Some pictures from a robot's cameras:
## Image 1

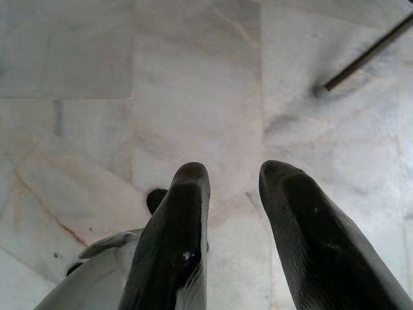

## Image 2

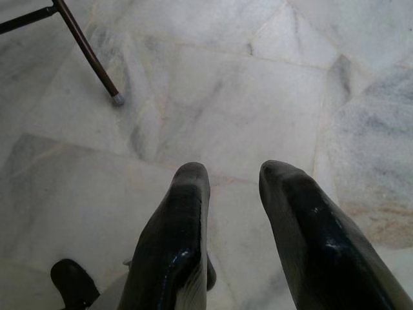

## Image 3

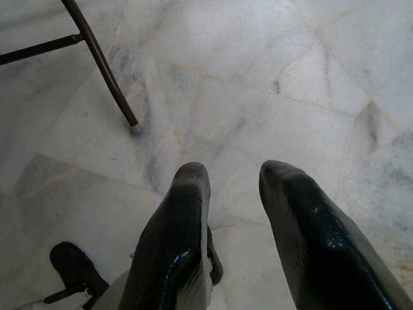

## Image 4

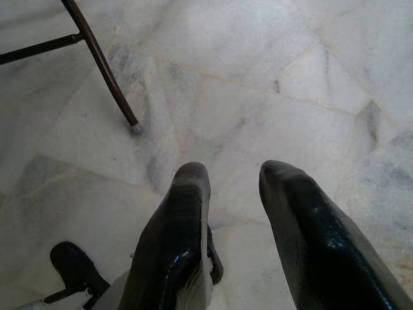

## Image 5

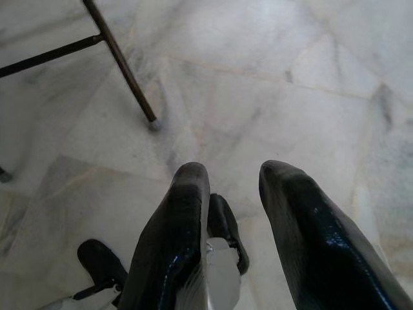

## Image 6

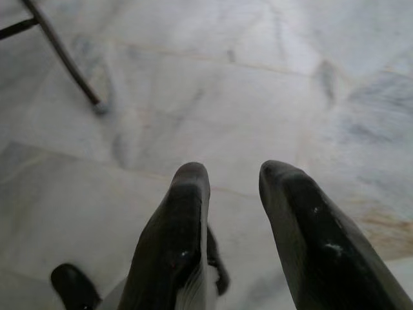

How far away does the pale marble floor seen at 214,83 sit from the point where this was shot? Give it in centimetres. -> I'd estimate 67.7 cm.
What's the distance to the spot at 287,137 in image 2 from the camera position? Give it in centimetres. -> 66.0 cm.
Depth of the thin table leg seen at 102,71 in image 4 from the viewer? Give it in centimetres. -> Close to 55.9 cm.
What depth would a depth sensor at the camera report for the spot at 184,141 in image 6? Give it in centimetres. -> The spot at 184,141 in image 6 sits about 66.3 cm away.
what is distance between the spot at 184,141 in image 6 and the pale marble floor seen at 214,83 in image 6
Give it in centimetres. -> My estimate is 16.7 cm.
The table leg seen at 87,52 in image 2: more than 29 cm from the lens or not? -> Yep.
